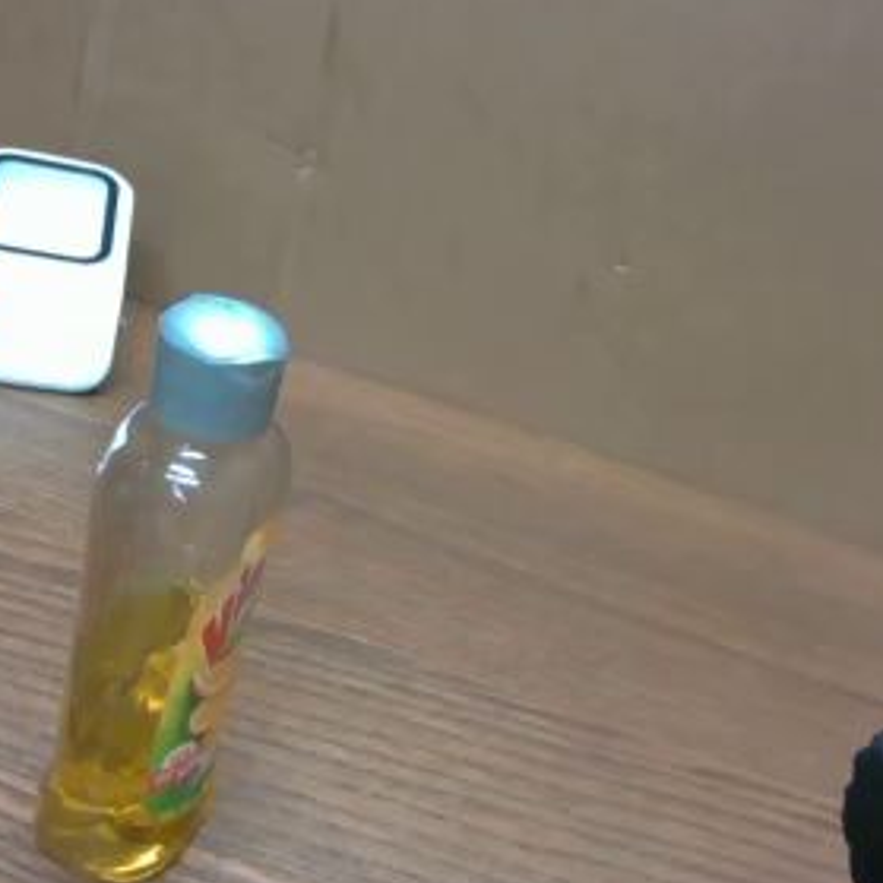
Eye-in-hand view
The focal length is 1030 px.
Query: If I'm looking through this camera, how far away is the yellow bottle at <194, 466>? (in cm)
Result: approximately 24.0 centimetres
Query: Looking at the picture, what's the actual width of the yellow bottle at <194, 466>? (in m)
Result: approximately 0.041 metres
